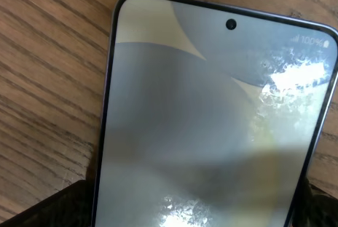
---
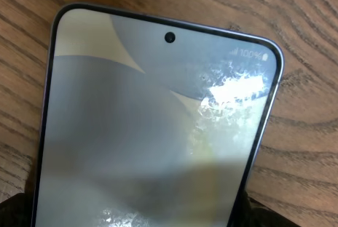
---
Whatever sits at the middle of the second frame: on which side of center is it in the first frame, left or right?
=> right
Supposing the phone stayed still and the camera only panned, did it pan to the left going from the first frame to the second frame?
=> no
